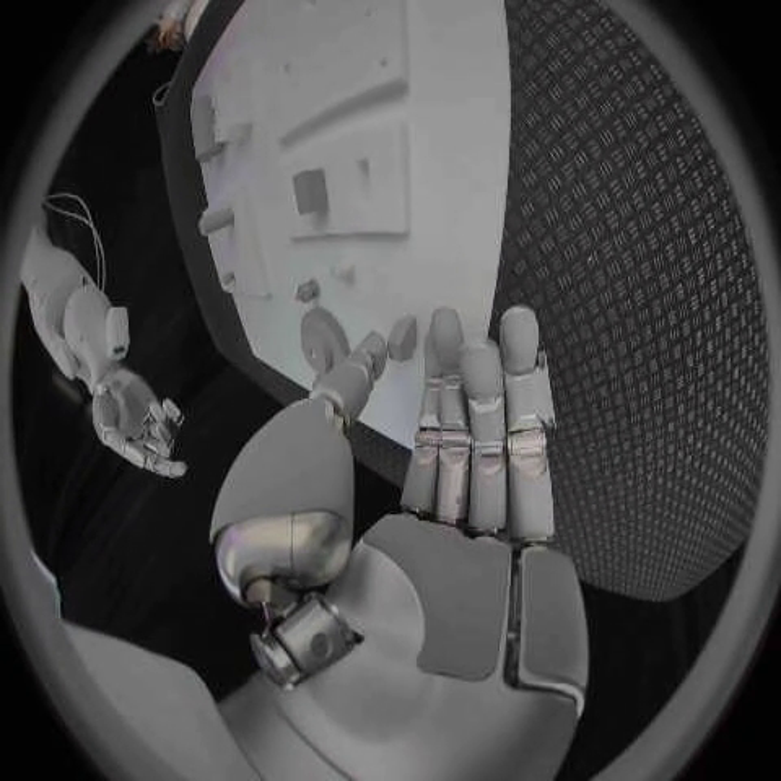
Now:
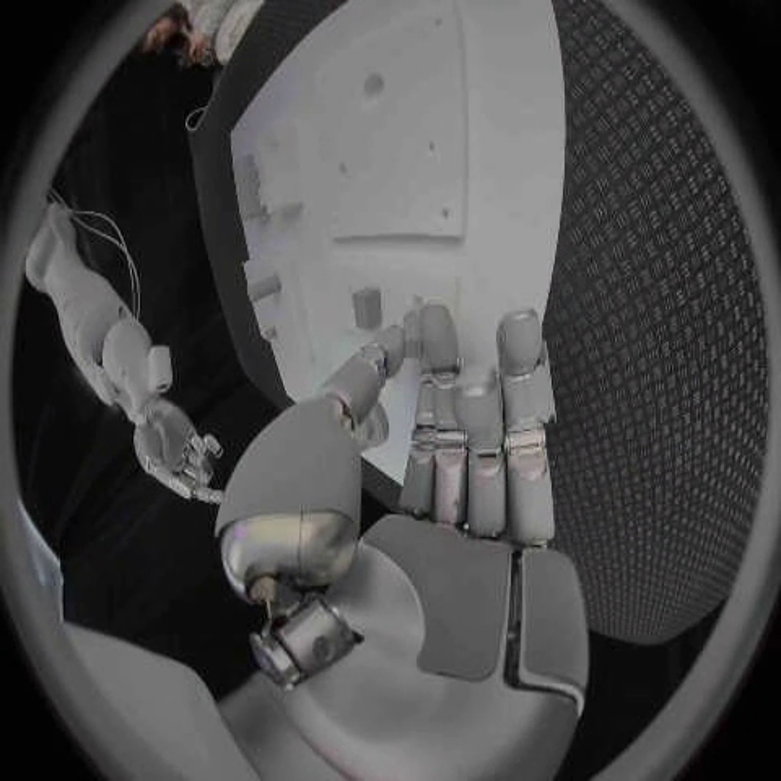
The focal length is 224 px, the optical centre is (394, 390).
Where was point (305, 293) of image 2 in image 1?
[256, 218]
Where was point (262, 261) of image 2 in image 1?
[219, 201]
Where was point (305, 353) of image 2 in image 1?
[259, 287]
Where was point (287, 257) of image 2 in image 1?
[238, 183]
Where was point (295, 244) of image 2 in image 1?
[246, 169]
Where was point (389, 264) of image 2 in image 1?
[330, 145]
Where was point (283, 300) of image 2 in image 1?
[237, 235]
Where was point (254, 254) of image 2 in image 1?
[212, 199]
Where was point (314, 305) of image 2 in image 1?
[266, 227]
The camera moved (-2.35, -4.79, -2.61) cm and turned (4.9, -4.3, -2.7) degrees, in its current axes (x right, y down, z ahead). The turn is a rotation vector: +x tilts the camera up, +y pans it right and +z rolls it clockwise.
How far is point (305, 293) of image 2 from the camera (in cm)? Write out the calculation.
Match in image 1: (256, 218)
Lens distortion: too large to triangulate
Depth ≈ 23.0 cm
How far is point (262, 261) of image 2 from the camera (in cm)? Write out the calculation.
Match in image 1: (219, 201)
Lens distortion: too large to triangulate
Depth ≈ 24.0 cm
